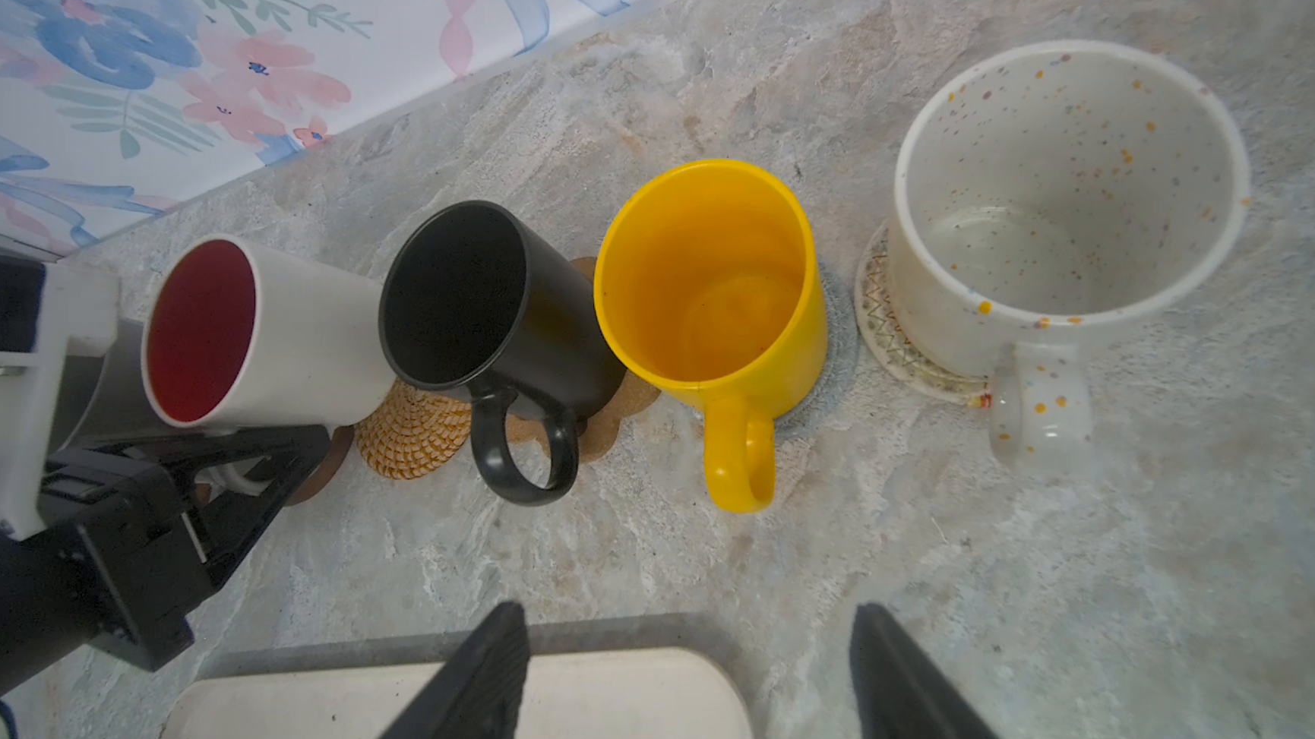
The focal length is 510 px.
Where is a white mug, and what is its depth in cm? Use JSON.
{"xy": [298, 335], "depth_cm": 23.8}
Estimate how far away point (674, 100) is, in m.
0.342
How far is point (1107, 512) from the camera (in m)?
0.207
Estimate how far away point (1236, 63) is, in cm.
23.7
